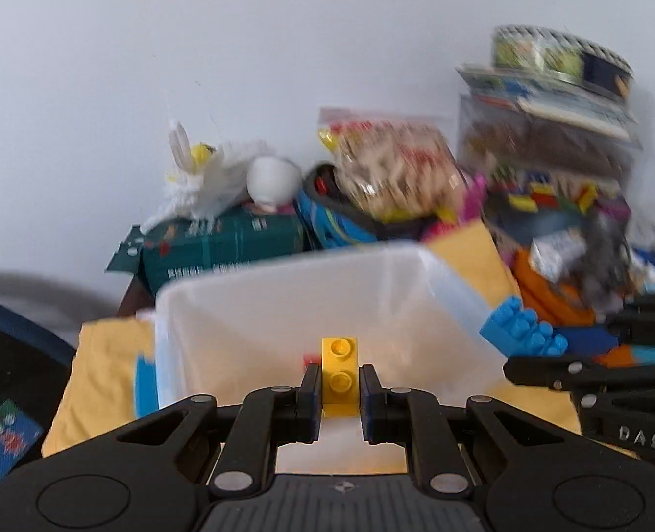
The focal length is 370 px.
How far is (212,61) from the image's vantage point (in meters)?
0.55

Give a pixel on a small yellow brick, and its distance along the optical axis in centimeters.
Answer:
[339,376], 13.3 centimeters

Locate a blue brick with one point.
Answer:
(522, 330)

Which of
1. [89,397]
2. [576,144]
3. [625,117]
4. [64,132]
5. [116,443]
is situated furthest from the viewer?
[64,132]

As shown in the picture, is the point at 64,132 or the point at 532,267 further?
the point at 64,132

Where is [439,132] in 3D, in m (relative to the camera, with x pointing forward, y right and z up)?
(0.639, 0.210, 0.258)

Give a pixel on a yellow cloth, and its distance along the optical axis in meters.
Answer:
(96,384), 0.325 meters

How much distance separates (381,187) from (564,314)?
1.058ft

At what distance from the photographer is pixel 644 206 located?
0.49 metres

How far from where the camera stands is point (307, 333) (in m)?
0.37

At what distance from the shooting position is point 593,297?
1.187ft

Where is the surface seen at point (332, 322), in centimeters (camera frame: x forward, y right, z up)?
(37.9, 0.6, -5.9)

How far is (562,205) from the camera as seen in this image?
20.25 inches

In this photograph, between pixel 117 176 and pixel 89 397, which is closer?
pixel 89 397

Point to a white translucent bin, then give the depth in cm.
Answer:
[302, 286], 34.2 cm

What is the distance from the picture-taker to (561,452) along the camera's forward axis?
58 mm

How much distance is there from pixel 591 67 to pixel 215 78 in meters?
0.61

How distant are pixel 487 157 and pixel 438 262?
0.35m

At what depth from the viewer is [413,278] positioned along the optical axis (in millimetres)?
373

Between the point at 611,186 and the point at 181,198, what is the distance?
741mm

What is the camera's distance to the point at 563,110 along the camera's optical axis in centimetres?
40.0
